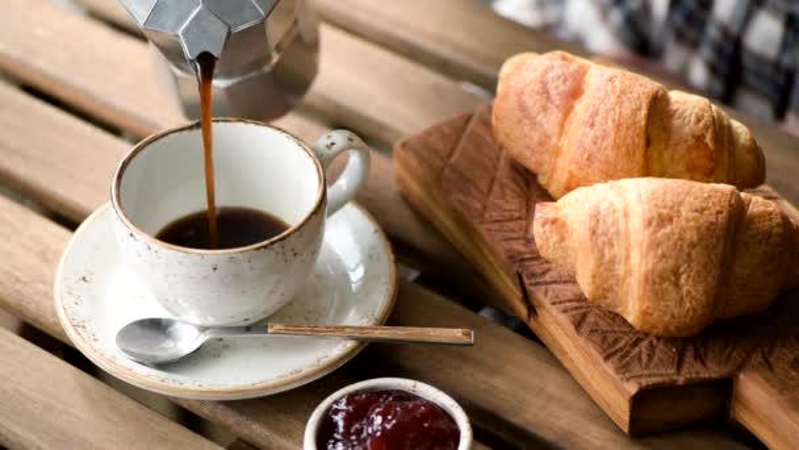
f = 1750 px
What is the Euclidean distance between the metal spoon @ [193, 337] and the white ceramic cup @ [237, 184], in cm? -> Approximately 9.2 centimeters.
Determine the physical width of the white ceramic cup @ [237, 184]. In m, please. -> I'd say 0.091 meters.
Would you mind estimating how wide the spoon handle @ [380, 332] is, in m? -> Approximately 0.006 meters.
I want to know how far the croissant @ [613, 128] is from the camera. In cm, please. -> About 77.2 centimeters.
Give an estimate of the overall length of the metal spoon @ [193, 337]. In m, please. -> That's around 0.152 meters.
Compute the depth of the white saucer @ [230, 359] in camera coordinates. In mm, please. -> Looks like 747 millimeters.
